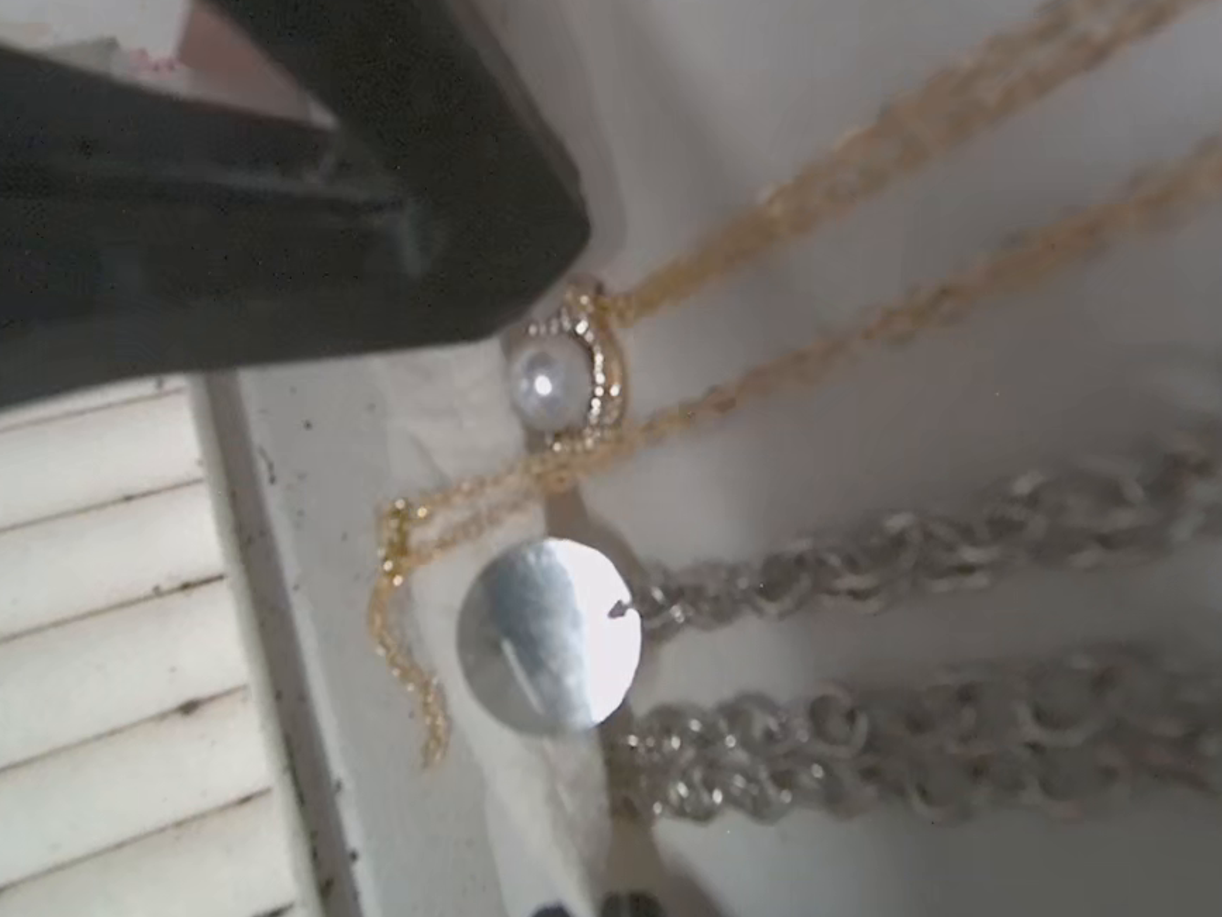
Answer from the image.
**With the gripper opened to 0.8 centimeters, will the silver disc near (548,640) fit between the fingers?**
no

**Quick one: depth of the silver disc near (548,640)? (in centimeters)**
9.4 centimeters

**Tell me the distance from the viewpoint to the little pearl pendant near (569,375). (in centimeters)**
9.7 centimeters

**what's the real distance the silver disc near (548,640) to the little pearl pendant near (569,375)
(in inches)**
1.0 inches

